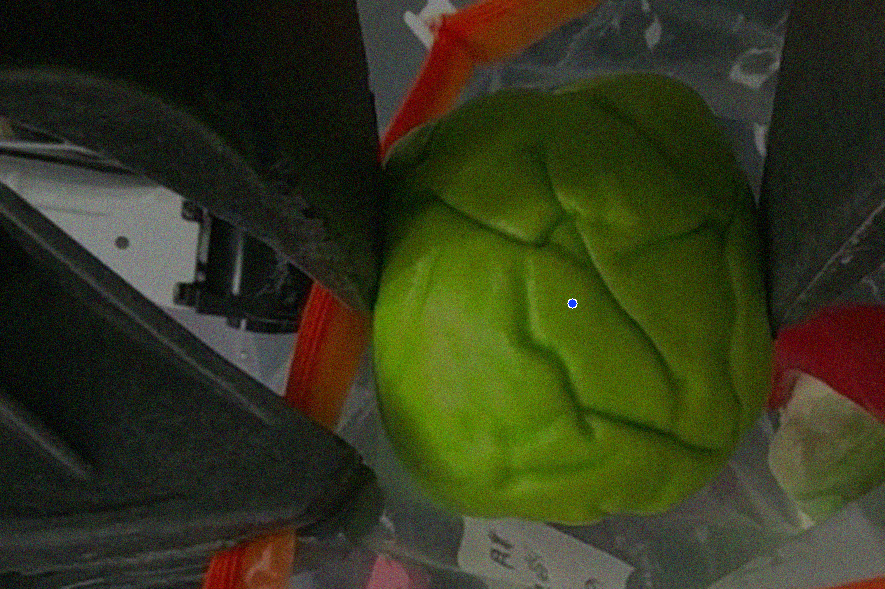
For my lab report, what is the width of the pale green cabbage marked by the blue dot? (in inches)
Something like 2.1 inches.
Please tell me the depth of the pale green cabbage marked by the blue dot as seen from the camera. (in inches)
I'd estimate 4.6 inches.
